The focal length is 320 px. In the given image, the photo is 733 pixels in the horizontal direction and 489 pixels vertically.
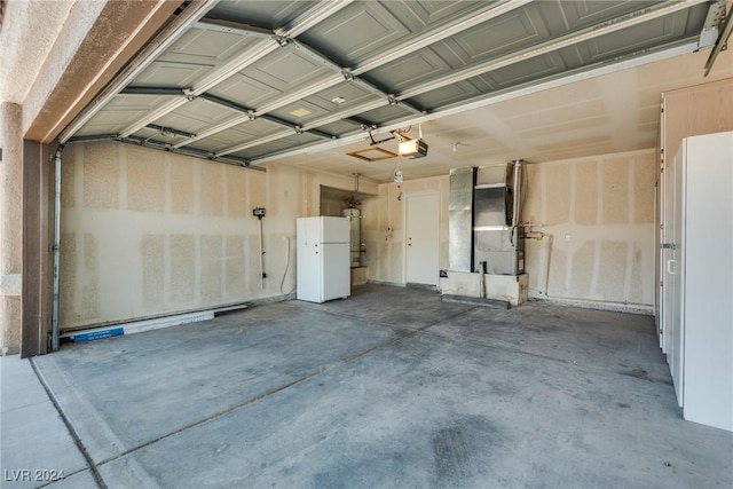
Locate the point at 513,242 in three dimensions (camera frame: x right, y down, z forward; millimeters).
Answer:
(2551, -40, 5586)

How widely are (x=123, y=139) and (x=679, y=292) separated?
18.6 feet

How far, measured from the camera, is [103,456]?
1735 millimetres

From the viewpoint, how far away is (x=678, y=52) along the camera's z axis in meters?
2.16

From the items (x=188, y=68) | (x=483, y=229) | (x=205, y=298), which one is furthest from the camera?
(x=483, y=229)

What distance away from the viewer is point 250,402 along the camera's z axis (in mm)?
2311

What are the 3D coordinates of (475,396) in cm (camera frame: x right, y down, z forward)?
(81, 113, 239)

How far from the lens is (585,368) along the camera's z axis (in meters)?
2.90

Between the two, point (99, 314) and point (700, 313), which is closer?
point (700, 313)

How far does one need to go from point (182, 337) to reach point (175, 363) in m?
0.93

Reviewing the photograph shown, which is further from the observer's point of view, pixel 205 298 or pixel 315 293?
pixel 315 293

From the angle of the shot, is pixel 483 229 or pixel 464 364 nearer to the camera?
pixel 464 364

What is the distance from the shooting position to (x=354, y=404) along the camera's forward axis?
7.41 ft

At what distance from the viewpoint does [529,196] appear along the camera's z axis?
6.05 meters

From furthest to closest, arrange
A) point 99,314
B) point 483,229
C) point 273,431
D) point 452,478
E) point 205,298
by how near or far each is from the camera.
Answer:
point 483,229 → point 205,298 → point 99,314 → point 273,431 → point 452,478

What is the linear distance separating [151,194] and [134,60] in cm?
273

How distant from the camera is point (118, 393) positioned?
96.7 inches

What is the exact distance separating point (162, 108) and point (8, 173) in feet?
5.59

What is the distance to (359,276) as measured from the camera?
26.7ft

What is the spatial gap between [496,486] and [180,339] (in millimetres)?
3603

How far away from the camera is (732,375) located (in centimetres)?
192

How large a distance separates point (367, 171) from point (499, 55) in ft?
14.5

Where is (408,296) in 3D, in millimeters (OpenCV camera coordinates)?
(853, 1052, 6578)
